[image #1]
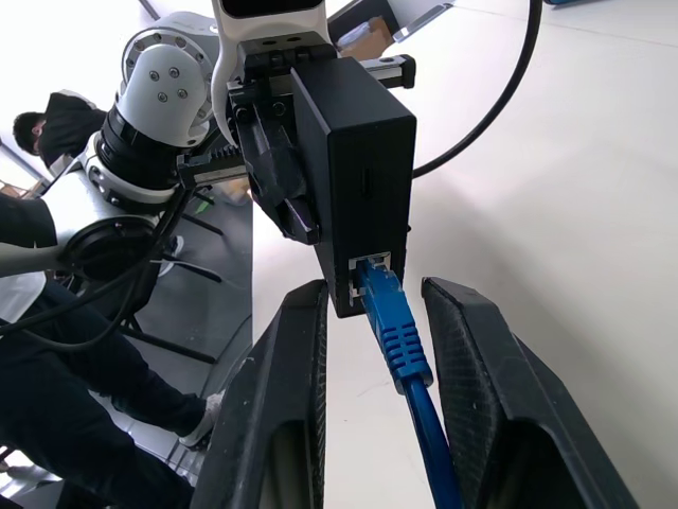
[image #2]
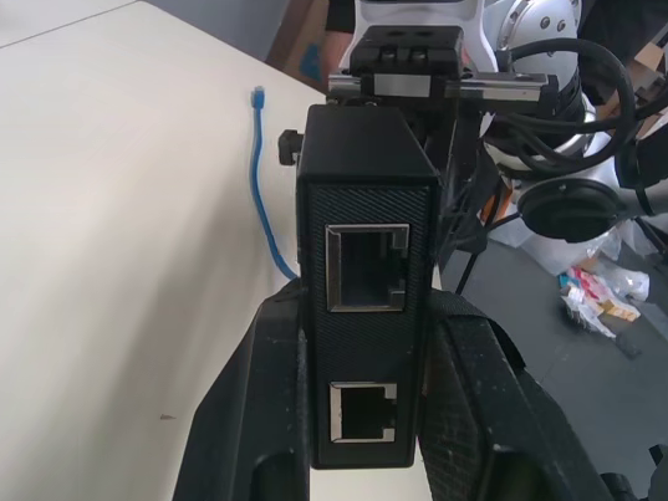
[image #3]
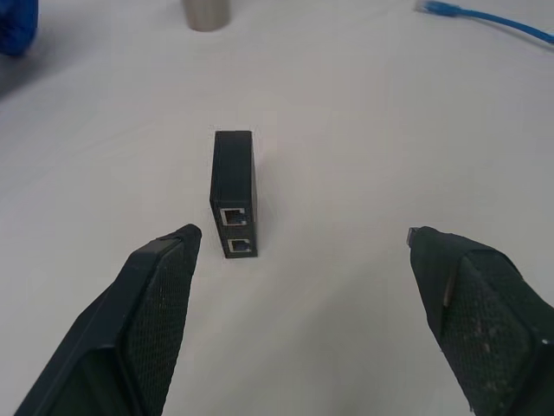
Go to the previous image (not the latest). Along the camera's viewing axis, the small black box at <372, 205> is 7.6 centimeters out.
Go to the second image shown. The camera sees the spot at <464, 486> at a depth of 6.5 centimeters.
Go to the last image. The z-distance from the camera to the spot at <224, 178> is 16.4 centimeters.
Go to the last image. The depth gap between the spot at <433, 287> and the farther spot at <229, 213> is 7.5 centimeters.
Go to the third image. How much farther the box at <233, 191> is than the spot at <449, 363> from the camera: 8.0 centimeters.
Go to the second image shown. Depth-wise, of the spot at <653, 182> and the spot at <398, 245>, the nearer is the spot at <398, 245>.
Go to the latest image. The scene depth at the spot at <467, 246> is 7.6 centimeters.
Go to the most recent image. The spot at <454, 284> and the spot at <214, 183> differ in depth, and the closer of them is the spot at <454, 284>.
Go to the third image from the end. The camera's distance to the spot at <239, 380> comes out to 6.8 centimeters.
